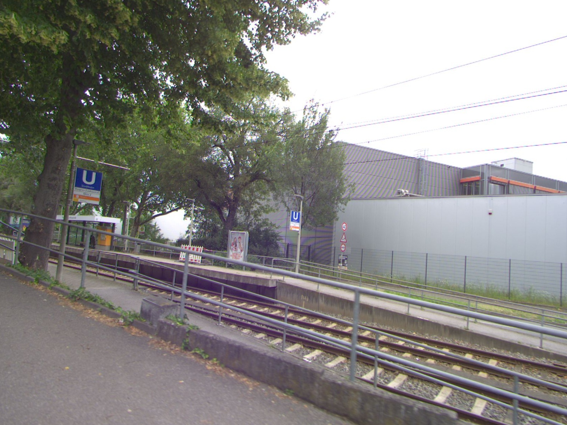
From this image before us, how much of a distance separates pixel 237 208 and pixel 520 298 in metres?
23.6

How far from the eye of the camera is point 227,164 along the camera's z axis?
29.0 meters

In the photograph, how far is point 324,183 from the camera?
941 inches

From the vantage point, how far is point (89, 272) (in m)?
22.3

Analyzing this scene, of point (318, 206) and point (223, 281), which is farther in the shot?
point (318, 206)

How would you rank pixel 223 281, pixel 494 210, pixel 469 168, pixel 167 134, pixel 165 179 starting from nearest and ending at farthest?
pixel 167 134
pixel 223 281
pixel 494 210
pixel 165 179
pixel 469 168

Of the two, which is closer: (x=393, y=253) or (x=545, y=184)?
(x=393, y=253)

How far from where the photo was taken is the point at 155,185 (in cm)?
3537

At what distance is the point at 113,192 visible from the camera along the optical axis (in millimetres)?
46812

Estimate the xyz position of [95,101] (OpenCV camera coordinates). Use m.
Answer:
(-3.64, -2.07, 6.82)

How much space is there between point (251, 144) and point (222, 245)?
362 inches

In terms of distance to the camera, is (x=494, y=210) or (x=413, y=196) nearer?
(x=494, y=210)

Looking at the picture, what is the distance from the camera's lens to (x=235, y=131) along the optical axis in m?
7.67

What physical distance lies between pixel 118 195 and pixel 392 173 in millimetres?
34202

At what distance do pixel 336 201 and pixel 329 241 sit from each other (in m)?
8.90

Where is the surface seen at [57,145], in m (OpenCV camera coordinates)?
(-4.21, -1.21, 6.54)

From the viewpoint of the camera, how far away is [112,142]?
8719 mm

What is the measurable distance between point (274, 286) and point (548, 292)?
19387 millimetres

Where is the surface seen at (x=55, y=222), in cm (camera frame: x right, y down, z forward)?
(-348, 15, 532)

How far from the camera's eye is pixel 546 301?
68.0ft

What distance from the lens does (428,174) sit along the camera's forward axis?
3880 centimetres

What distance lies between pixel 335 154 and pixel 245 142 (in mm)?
8257

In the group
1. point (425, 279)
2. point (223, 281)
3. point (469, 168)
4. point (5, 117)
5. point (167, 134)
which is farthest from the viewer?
point (469, 168)
